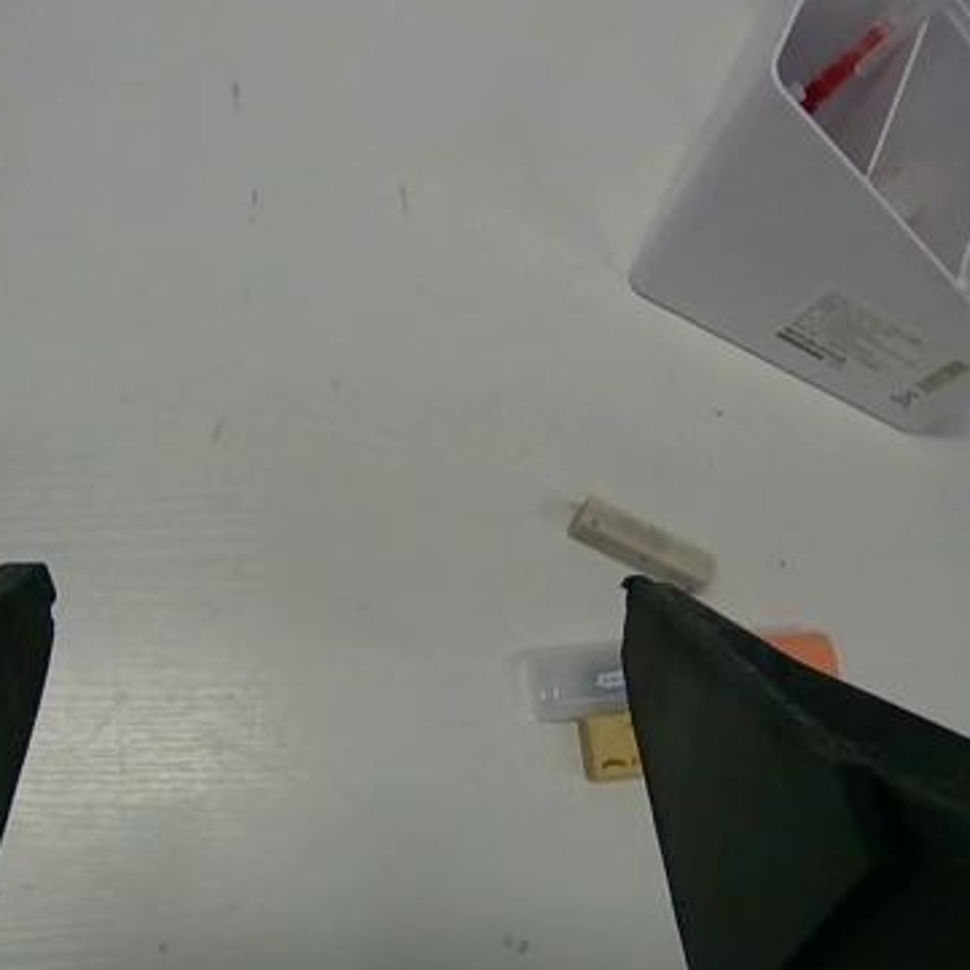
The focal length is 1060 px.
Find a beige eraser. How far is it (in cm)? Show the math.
Location: (632, 541)
Opposite edges: (575, 512), (710, 580)
Apparent size = sqrt((710 - 575)^2 + (580 - 512)^2) = 151 px
Actual size ≈ 5.6 cm
Depth = focal length * actual size / apparent size = 1060 * 5.6 / 151 = 39.3 cm
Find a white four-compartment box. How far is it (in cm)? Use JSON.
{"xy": [871, 240], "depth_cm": 36.4}
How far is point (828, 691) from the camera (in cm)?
9.9
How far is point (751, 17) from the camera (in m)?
0.52
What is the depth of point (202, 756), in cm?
36.3
